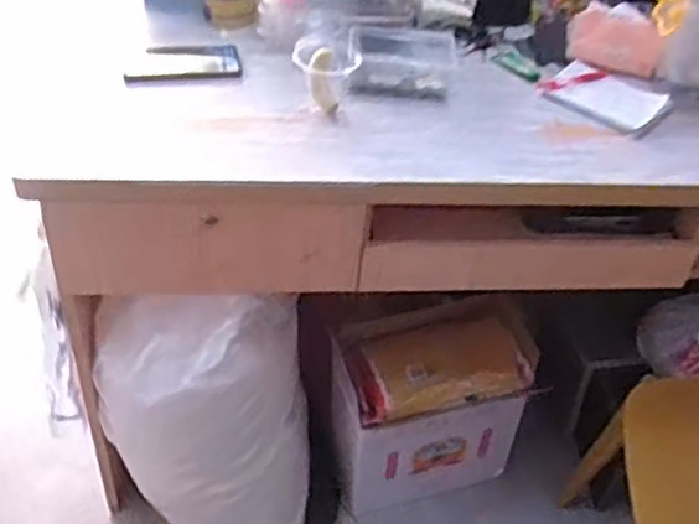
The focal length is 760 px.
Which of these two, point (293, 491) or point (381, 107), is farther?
point (293, 491)

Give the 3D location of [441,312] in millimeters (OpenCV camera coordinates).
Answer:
(157, 85, 1300)

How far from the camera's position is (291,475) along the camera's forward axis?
129.8 cm

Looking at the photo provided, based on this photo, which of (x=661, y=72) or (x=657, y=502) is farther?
(x=661, y=72)

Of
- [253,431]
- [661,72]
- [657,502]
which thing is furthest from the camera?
[253,431]

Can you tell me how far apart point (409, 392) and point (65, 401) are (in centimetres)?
54.0

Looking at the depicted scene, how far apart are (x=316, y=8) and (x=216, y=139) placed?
0.25m

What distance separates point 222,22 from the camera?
45.59 inches

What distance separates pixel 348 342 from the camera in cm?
129.2

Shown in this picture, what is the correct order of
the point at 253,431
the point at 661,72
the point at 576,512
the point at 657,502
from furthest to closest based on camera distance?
the point at 576,512
the point at 253,431
the point at 661,72
the point at 657,502

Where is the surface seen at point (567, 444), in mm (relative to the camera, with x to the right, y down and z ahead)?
(416, 346, 1485)

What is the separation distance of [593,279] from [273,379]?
0.52 meters

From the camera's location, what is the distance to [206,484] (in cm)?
120.5

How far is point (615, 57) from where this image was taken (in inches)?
45.96

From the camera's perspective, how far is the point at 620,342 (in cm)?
145.5

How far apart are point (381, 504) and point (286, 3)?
877 millimetres

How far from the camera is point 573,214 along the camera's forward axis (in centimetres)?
104.8

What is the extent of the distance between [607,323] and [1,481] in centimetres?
111.2

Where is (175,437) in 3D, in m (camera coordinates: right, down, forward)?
(-0.262, 0.263, 1.164)

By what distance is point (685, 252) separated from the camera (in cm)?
105.5

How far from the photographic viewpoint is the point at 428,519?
4.627 feet

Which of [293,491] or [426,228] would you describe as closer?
[426,228]

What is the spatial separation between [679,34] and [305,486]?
0.93m
